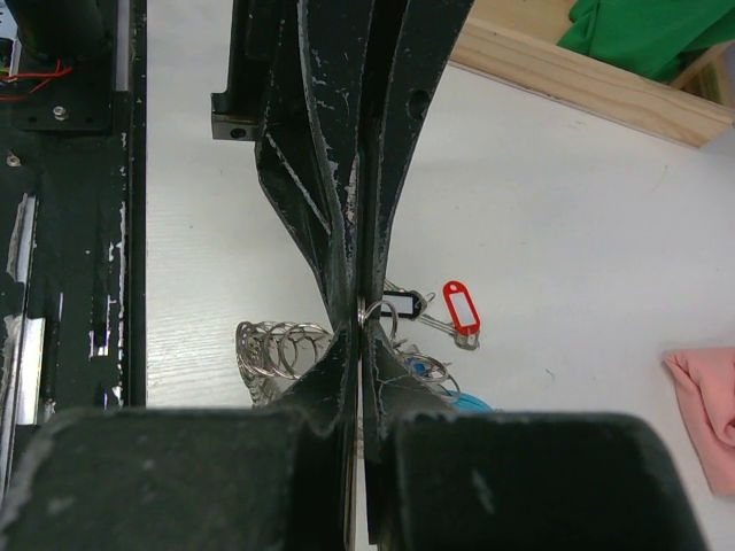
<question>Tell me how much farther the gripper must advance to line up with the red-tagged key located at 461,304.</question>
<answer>Something like 13.5 centimeters.</answer>
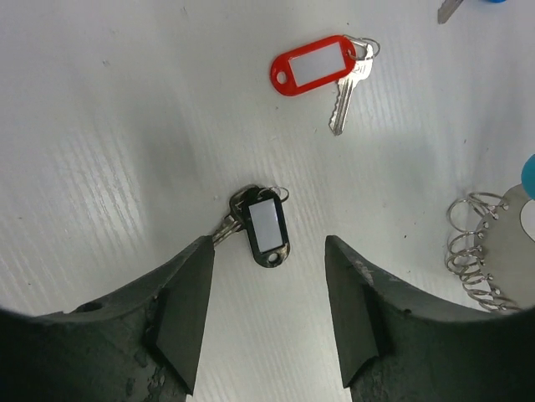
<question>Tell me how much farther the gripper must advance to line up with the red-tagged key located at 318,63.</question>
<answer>Something like 8.7 centimeters.</answer>
